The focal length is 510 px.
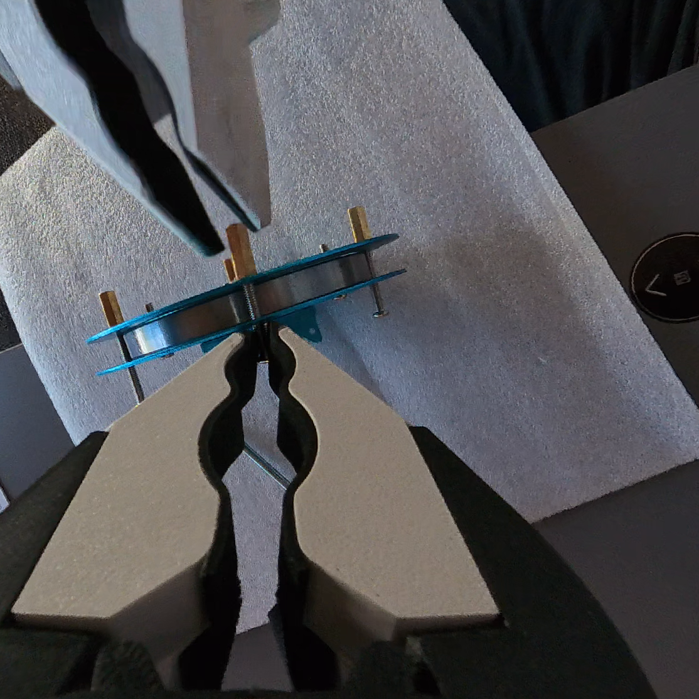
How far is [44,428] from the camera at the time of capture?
0.285 m

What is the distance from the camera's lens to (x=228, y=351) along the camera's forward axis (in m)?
0.117

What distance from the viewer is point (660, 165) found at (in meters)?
0.227

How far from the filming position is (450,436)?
0.243 meters

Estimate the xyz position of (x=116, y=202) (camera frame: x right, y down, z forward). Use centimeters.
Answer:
(-13.2, -8.1, 26.7)

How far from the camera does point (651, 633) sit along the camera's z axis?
0.775ft

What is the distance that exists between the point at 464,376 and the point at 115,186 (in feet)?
0.689

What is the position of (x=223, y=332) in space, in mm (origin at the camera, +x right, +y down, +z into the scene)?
(-36, -5, 133)

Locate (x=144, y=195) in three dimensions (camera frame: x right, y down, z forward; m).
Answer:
(-0.054, -0.039, 0.125)

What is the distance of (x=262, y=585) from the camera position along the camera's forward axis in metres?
0.263

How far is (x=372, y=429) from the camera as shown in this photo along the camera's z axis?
0.097m

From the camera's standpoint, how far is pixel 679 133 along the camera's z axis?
22.5 cm

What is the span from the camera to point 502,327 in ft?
0.777
